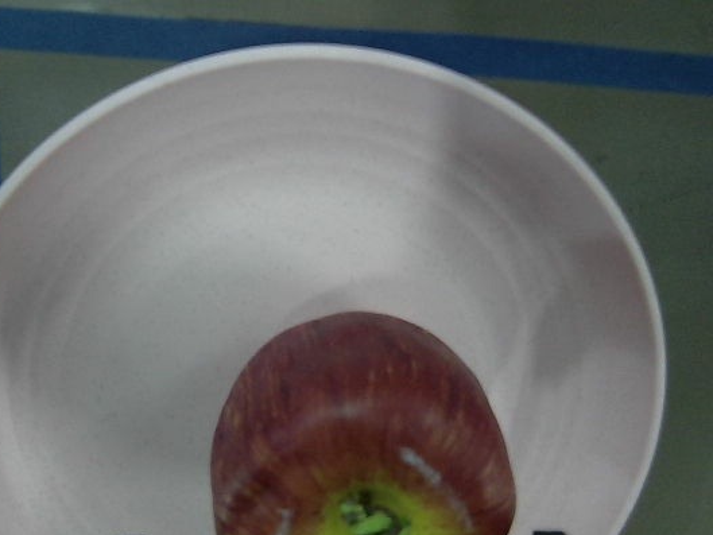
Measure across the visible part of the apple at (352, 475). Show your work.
Actual size ~ 6.4 cm
Edges: (213, 504), (503, 444)
Size in the image = sqrt((503 - 213)**2 + (504 - 444)**2) = 296 px
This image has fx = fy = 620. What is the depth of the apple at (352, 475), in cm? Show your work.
Distance = focal length * actual size / size in the image = 620 * 6.4 / 296 = 13.4 cm
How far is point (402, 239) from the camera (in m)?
0.175
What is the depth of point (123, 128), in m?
0.148
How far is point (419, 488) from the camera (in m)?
0.126
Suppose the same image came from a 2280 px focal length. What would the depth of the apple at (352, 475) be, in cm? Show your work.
Distance = focal length * actual size / size in the image = 2280 * 6.4 / 296 = 49.3 cm
